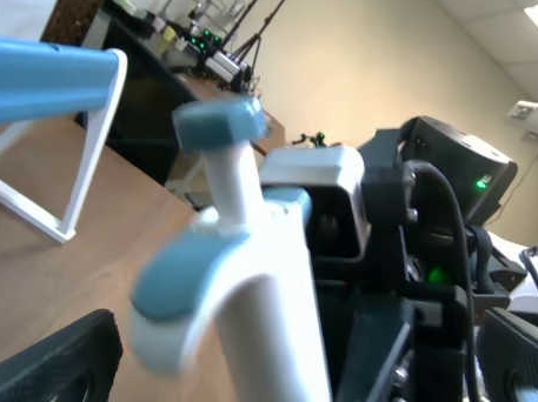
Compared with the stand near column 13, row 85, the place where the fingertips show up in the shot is lower.
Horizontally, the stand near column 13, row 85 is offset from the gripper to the left.
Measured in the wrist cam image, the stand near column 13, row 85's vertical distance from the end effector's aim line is 14 mm up.
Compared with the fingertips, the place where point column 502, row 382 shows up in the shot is lower.
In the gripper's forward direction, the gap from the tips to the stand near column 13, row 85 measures 230 mm.
